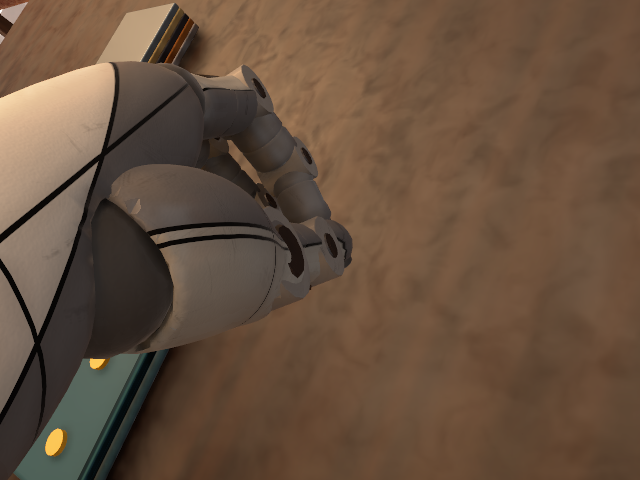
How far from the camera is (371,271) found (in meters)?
0.390

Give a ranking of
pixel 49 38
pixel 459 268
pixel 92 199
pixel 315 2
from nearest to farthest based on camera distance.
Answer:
pixel 92 199 < pixel 459 268 < pixel 315 2 < pixel 49 38

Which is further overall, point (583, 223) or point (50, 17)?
point (50, 17)

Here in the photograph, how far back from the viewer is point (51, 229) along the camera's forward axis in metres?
0.073

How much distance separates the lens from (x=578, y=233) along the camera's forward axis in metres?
0.324

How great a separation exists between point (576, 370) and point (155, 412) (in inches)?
11.53

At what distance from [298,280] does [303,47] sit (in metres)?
0.456

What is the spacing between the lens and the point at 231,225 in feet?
0.322

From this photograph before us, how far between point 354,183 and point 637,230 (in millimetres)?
191

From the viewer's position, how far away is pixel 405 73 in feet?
1.504

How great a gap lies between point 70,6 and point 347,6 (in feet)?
2.088

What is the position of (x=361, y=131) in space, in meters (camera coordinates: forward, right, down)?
(0.456, 0.031, -0.082)

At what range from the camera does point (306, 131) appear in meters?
0.493

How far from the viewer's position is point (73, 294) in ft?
0.240

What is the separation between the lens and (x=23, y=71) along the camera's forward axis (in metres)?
0.962

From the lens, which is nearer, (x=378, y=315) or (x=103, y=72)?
(x=103, y=72)

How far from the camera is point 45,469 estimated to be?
459mm

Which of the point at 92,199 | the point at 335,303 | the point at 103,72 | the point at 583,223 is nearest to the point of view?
the point at 92,199

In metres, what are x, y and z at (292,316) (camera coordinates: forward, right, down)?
(0.410, -0.019, 0.052)

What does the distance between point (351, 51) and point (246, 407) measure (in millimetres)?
301

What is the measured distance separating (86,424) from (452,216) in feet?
1.023

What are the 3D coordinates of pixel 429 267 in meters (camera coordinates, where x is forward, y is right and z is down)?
(0.367, 0.066, 0.017)

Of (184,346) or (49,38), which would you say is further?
(49,38)
